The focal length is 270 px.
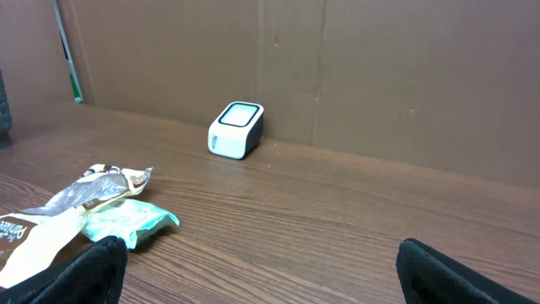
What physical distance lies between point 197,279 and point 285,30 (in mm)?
497

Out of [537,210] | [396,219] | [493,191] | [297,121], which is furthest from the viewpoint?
[297,121]

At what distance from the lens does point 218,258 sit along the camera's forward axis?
32.9 cm

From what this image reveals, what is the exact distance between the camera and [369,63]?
0.54 m

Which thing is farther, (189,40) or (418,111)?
(189,40)

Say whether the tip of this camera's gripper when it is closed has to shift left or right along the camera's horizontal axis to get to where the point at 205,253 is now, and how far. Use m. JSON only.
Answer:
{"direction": "left", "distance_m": 0.076}

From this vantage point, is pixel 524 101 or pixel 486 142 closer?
pixel 524 101

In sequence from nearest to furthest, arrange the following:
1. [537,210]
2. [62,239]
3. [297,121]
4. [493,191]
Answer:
[62,239] < [537,210] < [493,191] < [297,121]

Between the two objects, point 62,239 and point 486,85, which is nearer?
point 62,239

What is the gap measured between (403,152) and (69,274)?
0.60 metres

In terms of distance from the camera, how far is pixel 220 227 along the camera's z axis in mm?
379

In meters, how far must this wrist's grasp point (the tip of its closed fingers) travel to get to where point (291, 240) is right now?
0.28

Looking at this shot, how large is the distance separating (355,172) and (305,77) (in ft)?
0.76

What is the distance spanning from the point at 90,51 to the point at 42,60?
203mm

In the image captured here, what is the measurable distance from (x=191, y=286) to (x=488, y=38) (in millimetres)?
579

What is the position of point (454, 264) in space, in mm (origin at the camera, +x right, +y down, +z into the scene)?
(50, 31, 73)

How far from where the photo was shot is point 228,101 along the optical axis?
2.315ft

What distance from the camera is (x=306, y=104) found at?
0.62 metres

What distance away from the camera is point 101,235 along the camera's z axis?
1.073 ft

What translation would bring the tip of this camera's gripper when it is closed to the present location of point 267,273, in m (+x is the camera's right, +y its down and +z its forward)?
(0.001, 0.105, 0.217)

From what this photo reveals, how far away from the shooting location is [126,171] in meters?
0.44

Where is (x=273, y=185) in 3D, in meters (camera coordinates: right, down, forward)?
(0.011, 0.060, 0.482)

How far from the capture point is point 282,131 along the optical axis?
0.67m

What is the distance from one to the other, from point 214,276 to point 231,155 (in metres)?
0.29

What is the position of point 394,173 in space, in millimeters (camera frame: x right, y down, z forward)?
(248, 44, 534)

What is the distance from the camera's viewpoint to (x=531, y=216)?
42.2cm

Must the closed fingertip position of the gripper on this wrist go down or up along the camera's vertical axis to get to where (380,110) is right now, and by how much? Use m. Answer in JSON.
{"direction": "up", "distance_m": 0.118}
